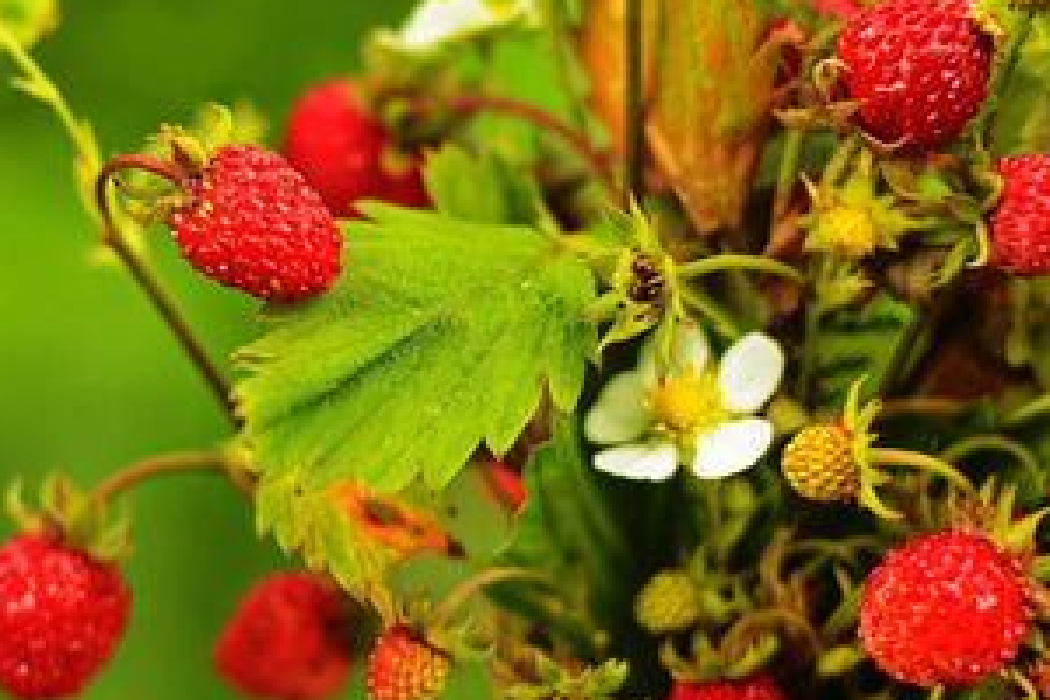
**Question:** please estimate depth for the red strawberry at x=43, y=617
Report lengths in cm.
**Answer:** 25.0 cm

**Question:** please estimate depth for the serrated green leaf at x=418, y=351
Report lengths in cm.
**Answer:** 23.0 cm

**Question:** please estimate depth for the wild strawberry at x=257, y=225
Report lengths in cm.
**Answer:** 22.3 cm

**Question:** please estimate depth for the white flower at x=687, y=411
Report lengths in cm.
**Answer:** 23.0 cm

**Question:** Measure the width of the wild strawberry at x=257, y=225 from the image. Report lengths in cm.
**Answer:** 1.3 cm

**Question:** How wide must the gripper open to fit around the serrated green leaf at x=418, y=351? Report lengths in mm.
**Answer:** 20 mm

